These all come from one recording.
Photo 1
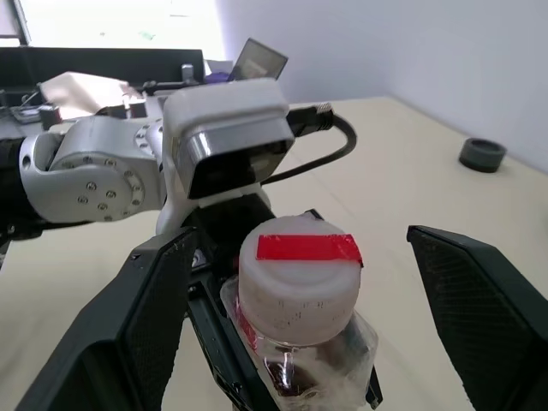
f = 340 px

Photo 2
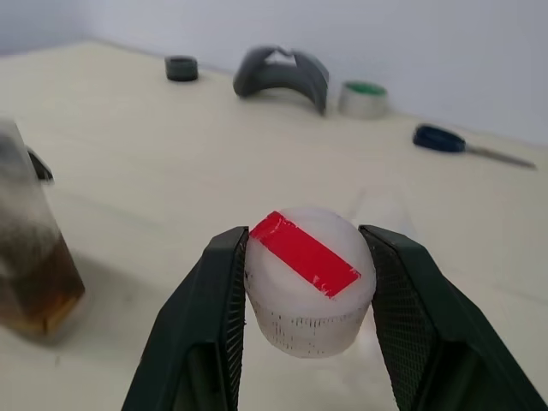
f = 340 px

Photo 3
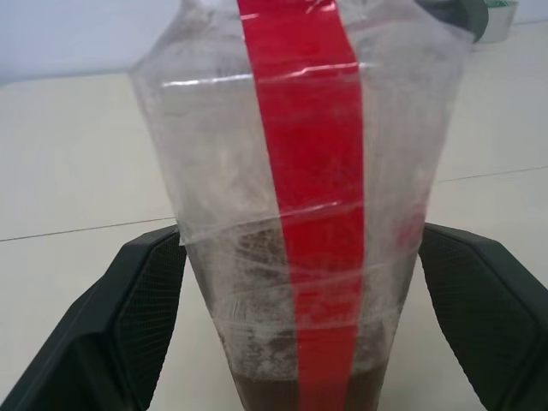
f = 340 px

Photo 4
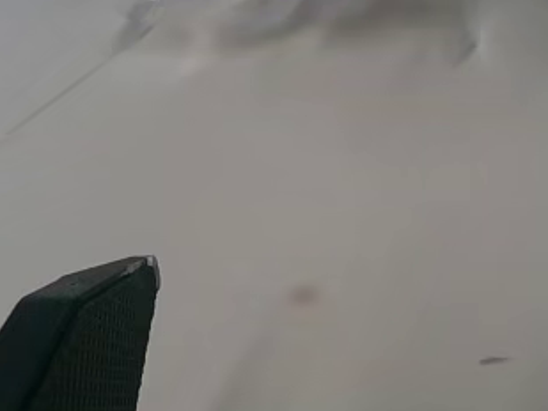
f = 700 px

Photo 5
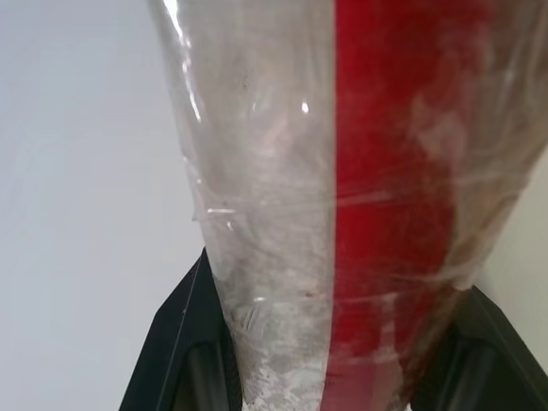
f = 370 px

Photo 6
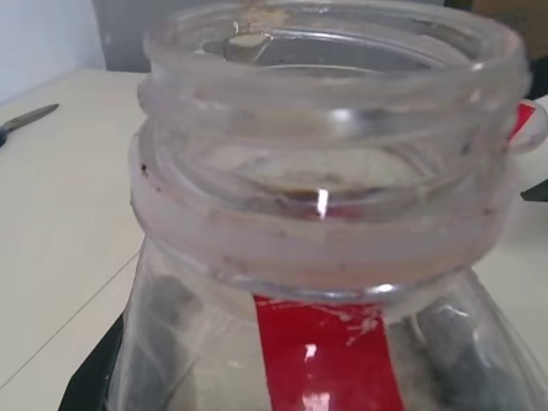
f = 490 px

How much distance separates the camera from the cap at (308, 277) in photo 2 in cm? approximately 7.8 cm
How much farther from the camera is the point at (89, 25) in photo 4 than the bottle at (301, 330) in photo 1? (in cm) 30.2 cm
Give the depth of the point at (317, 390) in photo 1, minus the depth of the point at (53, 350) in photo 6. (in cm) -14.8 cm
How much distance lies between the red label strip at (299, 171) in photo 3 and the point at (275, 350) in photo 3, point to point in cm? approximately 4.0 cm
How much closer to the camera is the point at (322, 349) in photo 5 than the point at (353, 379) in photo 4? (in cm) 12.1 cm
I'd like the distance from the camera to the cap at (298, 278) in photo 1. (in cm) approximately 9.4 cm
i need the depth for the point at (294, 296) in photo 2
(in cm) approximately 7.8 cm
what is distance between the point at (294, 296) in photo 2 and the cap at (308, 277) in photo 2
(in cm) approximately 0.5 cm
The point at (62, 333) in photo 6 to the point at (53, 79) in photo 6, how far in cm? approximately 59.2 cm
